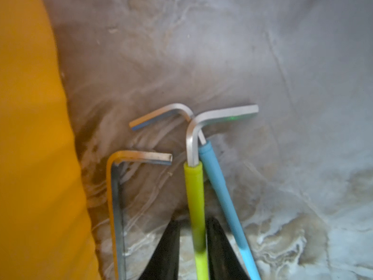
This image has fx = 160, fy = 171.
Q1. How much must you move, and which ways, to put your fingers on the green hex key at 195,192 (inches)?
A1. left by 0.0 in; up by 1.3 in; back by 0.2 in

